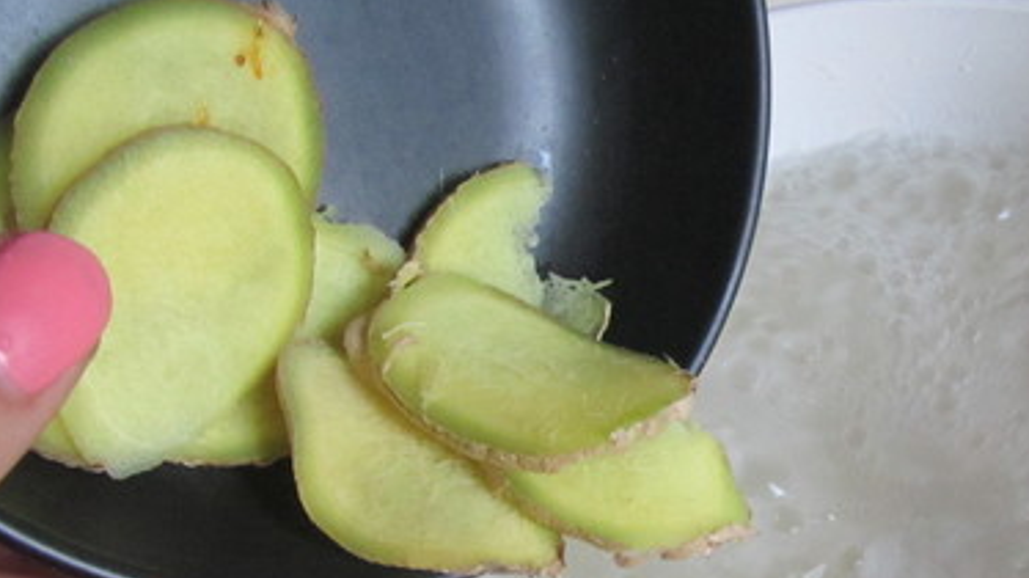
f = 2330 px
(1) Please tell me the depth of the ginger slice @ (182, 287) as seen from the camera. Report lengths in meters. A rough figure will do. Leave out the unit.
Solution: 0.30
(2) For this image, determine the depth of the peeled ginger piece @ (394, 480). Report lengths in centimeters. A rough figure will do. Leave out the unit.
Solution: 30
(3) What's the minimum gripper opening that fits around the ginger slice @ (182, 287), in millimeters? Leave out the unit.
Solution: 34
